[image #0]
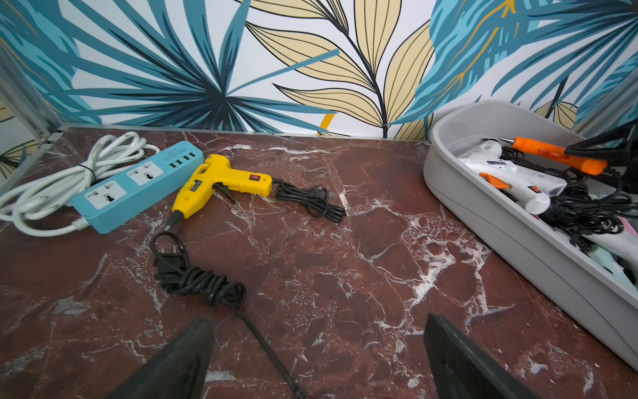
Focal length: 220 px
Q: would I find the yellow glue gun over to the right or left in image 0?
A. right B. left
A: B
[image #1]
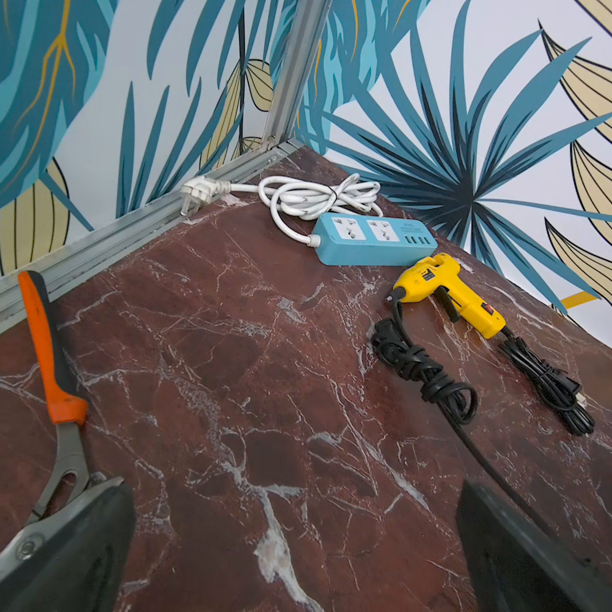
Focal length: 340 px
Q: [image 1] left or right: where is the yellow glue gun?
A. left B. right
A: B
